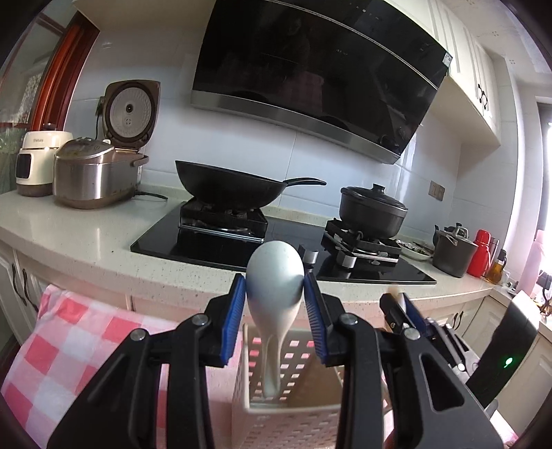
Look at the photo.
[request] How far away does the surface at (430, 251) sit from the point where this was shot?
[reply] 824 mm
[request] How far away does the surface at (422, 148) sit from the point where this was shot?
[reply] 950 mm
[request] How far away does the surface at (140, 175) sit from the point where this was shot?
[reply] 606 mm
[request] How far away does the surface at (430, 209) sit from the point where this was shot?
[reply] 1079 mm
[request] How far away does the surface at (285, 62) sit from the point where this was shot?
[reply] 545 mm
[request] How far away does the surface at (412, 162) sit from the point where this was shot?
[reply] 963 mm
